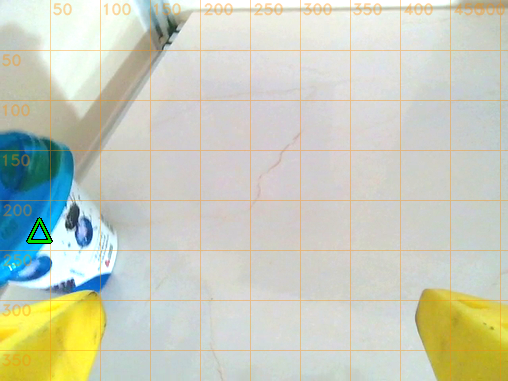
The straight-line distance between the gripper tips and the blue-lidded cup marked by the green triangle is 0.138 m.
